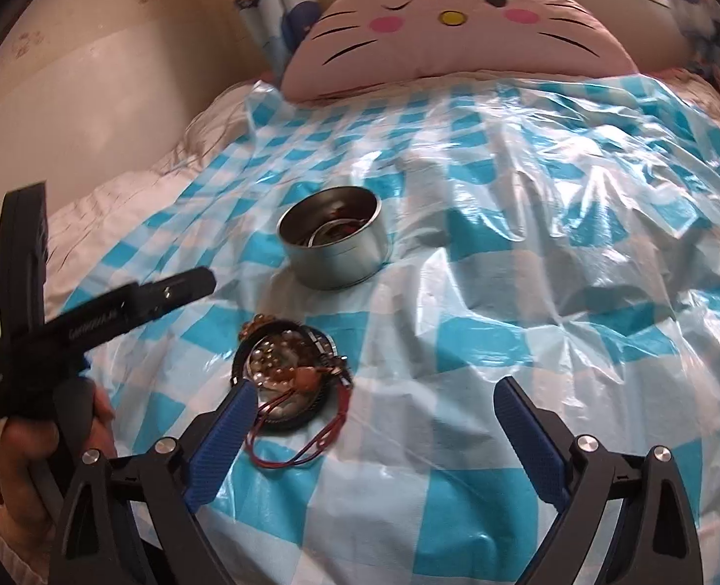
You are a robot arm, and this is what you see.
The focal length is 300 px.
the surface at (450, 406) distance from viewpoint:
5.8 inches
range offset the surface at (399, 200) behind the surface at (584, 348):
7.2 inches
the surface at (416, 216) depth (from camera):
11.4 inches
camera range to the surface at (469, 467):
4.6 inches
